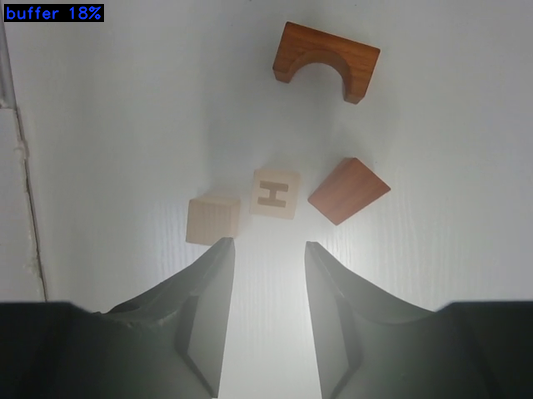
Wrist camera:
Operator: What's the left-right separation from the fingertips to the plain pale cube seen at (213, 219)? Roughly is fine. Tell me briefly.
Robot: Something like 36 millimeters left.
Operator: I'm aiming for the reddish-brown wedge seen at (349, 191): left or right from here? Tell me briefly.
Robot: Right, judging by the image.
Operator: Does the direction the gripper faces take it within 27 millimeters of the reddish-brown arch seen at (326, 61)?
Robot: No.
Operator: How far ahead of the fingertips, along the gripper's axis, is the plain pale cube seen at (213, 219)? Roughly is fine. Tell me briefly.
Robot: Something like 53 millimeters.
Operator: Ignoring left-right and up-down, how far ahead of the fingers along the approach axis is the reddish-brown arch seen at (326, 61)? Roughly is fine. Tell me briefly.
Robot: 131 millimeters from the fingertips.
